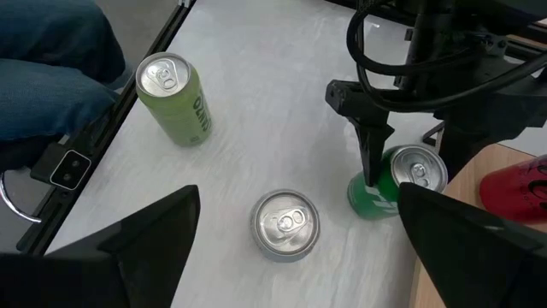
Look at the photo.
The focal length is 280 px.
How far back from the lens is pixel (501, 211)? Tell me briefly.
Estimated at 30.7 centimetres.
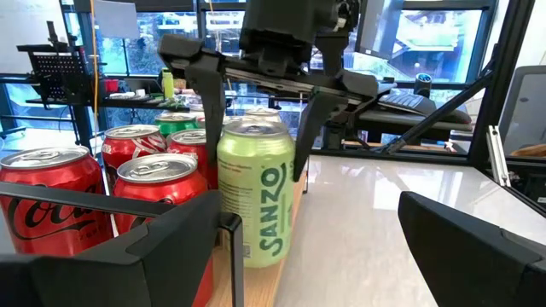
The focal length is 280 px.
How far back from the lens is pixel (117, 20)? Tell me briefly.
Estimated at 304.8 centimetres.
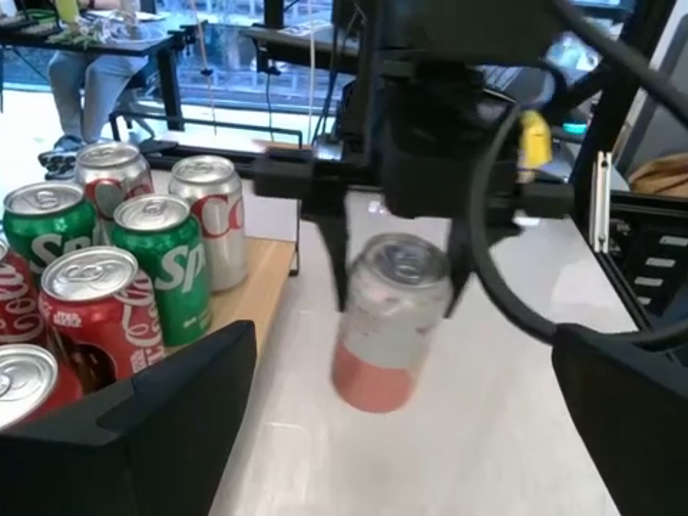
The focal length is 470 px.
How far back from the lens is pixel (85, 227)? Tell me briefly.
Estimated at 37.1 centimetres.
